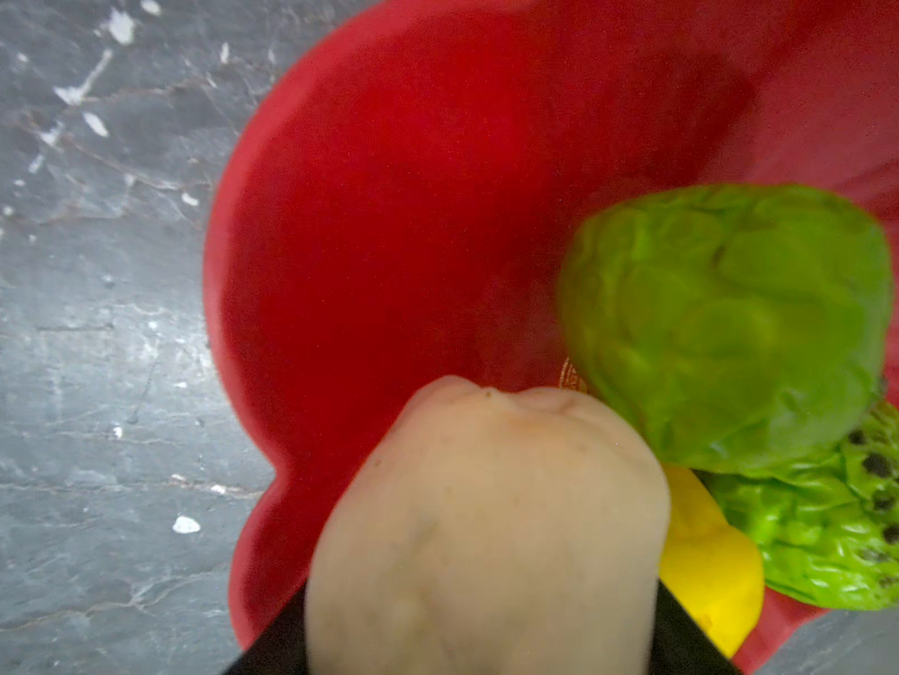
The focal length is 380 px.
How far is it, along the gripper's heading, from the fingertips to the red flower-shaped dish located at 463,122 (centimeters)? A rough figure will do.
2 centimeters
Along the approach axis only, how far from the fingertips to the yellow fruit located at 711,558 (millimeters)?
7 millimeters
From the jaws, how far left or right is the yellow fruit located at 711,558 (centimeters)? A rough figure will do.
right: 6 centimeters
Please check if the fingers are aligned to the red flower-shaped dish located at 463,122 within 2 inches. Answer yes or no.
no
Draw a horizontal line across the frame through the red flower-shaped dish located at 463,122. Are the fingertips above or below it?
below
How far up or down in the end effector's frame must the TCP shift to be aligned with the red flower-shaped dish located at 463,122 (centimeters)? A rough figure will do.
up: 9 centimeters
